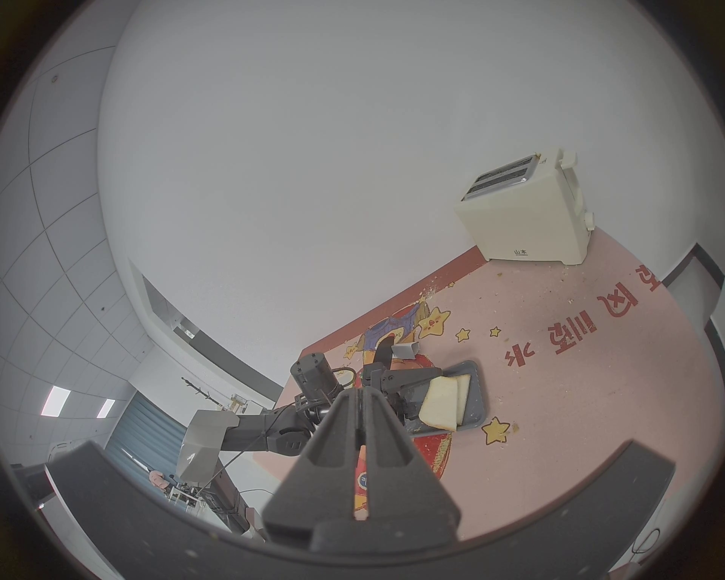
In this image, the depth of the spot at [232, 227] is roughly 62.5 centimetres.
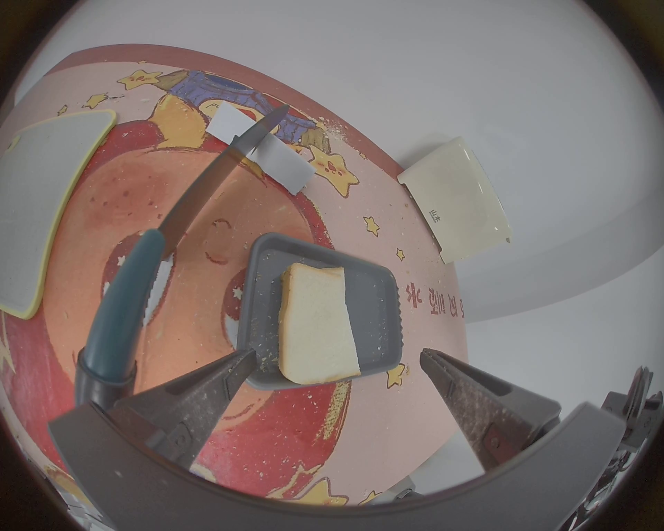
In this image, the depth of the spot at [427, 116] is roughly 33.3 centimetres.
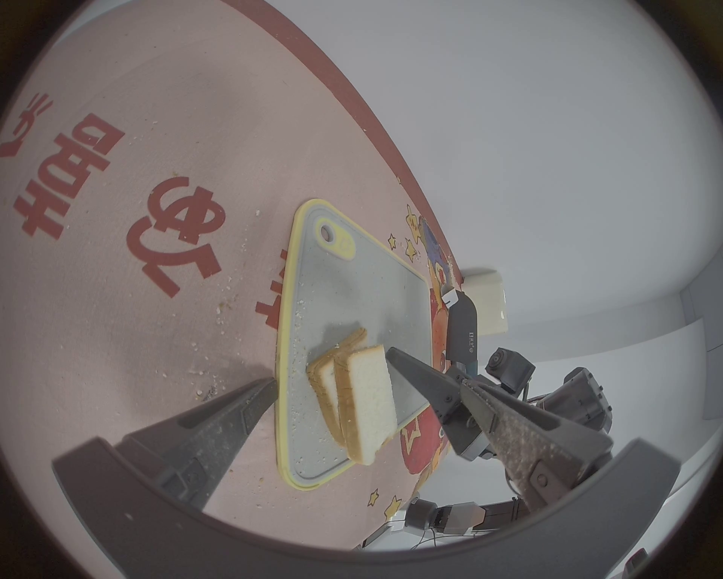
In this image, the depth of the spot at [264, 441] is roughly 7.9 centimetres.
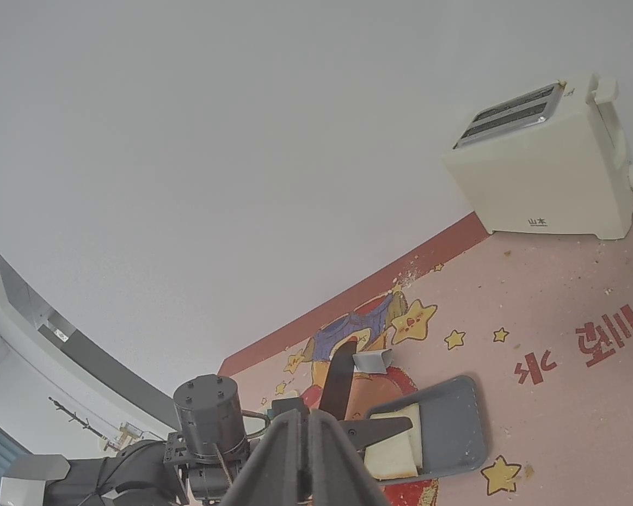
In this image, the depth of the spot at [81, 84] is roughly 49.0 centimetres.
